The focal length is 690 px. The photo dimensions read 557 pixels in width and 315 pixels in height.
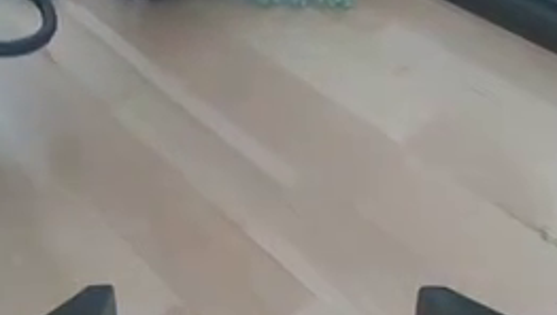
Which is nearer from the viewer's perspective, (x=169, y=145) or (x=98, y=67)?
(x=169, y=145)

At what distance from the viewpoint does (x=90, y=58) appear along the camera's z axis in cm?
46.8

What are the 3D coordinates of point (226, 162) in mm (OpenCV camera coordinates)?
(-31, 3, 395)

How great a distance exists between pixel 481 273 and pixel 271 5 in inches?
9.11

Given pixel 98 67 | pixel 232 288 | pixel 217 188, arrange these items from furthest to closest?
1. pixel 98 67
2. pixel 217 188
3. pixel 232 288

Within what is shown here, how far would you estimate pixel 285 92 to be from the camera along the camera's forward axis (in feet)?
1.379

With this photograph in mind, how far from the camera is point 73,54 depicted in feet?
1.554

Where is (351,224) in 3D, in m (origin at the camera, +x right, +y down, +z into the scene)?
(0.037, 0.035, 0.358)

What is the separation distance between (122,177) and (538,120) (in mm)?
232

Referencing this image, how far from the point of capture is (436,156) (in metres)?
0.375

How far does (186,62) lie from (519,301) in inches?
9.81

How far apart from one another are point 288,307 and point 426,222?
8.2 centimetres

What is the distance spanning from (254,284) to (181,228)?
0.055 metres

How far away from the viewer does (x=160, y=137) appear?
0.415 meters

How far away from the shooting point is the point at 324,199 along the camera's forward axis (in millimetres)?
370

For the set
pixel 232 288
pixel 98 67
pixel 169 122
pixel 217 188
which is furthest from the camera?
pixel 98 67

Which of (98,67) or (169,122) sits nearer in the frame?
(169,122)

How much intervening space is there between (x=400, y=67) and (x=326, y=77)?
4.4cm

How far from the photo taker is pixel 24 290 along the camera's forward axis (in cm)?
36.2

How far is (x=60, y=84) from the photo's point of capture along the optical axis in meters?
0.458

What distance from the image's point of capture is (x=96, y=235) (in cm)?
37.8

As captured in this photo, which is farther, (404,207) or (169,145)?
(169,145)

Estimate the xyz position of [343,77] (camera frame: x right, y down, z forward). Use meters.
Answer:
(0.037, -0.047, 0.420)
